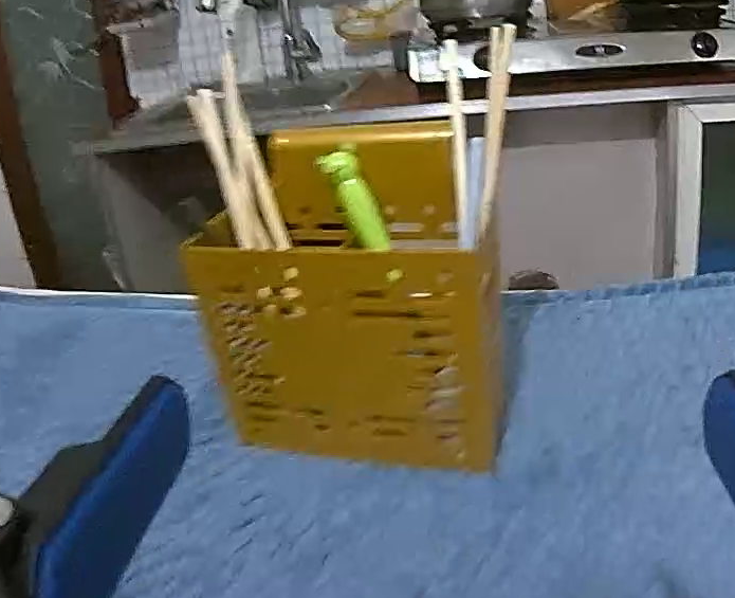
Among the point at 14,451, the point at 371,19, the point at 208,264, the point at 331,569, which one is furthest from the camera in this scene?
the point at 371,19

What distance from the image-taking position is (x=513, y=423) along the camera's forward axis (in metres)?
0.36

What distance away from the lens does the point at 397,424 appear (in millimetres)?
337

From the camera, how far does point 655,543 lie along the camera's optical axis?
269 millimetres

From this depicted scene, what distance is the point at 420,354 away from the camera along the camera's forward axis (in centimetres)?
31.4

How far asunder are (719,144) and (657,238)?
25.0 cm

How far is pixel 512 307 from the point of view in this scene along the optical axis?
0.48m

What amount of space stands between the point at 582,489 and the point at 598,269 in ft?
3.49

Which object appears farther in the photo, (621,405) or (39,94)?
(39,94)

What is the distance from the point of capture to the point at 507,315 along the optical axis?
0.47 metres

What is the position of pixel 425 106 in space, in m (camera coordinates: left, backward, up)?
(-0.101, -1.114, 0.339)

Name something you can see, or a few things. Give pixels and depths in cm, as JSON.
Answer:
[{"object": "holder", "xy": [352, 342], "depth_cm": 32.0}, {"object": "blue towel", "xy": [654, 448], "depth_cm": 32.3}, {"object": "green handle", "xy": [360, 199], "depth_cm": 34.4}]

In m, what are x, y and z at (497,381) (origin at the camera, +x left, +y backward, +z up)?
(-0.068, -0.341, -0.045)

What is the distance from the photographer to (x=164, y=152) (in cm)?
134.1

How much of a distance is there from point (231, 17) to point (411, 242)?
4.814 feet

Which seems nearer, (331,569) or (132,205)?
(331,569)

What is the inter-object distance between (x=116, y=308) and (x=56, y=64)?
1681mm

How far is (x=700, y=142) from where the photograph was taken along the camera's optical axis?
1.06 meters
